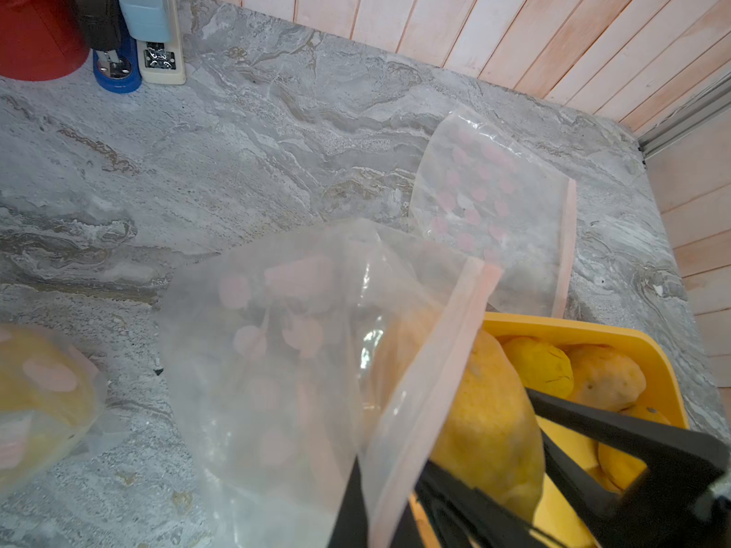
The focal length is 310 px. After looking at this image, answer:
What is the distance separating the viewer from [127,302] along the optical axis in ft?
0.840

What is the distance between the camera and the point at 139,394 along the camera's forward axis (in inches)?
9.48

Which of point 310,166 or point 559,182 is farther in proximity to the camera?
point 559,182

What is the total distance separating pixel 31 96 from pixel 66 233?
0.420ft

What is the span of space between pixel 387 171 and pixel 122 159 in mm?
262

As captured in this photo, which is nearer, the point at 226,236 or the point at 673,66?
the point at 226,236

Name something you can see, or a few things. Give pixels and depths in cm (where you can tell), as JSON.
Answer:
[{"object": "clear zipper bag", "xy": [276, 355]}, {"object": "flat zipper bag", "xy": [490, 199], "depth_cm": 40.6}]

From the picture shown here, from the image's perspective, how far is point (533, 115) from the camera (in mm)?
490

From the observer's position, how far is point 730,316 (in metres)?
0.482

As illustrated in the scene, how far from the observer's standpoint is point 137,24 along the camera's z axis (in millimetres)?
271

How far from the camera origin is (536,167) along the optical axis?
45.2 cm

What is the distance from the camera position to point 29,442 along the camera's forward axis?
0.149m

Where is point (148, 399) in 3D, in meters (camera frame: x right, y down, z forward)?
(-0.168, 0.091, 0.241)

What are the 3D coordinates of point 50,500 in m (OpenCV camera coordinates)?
(-0.213, 0.143, 0.210)

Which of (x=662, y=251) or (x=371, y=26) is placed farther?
(x=662, y=251)

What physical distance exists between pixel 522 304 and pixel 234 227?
0.335 meters

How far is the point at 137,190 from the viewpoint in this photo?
0.284 metres

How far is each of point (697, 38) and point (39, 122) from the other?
0.809m
